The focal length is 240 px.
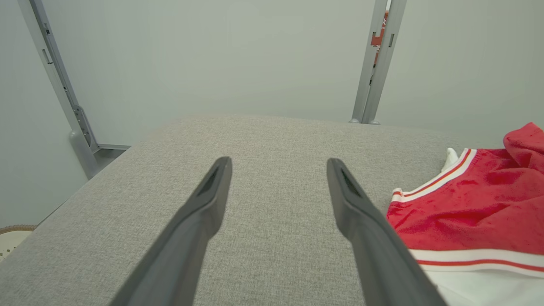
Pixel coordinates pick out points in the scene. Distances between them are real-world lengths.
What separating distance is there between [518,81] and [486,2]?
0.853ft

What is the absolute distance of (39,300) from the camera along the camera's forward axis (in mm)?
182

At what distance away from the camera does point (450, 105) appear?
72.7cm

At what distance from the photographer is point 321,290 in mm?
192

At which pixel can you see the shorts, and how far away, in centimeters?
(491, 214), 20.2 centimeters

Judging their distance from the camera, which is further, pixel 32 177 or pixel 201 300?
pixel 32 177

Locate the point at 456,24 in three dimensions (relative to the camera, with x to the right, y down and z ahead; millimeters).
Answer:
(488, -341, 611)

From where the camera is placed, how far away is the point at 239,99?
0.793 meters

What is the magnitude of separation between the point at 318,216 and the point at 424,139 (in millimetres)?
274

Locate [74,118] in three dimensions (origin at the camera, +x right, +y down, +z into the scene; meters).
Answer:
(-0.576, -0.102, 0.675)

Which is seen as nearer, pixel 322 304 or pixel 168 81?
pixel 322 304

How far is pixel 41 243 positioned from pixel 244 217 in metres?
0.211

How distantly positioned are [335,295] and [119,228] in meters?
0.220

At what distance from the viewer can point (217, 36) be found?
695 mm

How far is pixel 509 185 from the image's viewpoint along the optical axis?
0.771ft

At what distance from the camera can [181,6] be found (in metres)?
0.661

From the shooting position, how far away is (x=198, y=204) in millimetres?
79

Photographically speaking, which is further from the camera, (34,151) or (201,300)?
(34,151)
